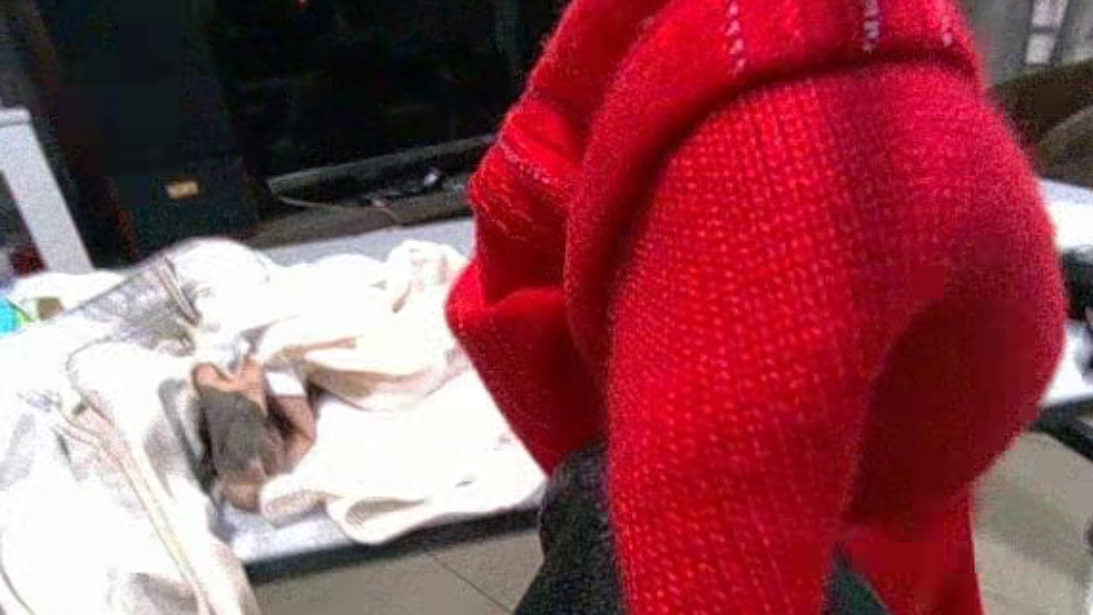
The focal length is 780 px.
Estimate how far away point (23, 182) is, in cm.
114.6
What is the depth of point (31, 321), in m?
0.661
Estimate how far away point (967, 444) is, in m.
0.073
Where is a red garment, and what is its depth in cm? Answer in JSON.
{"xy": [767, 266], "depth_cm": 5.4}
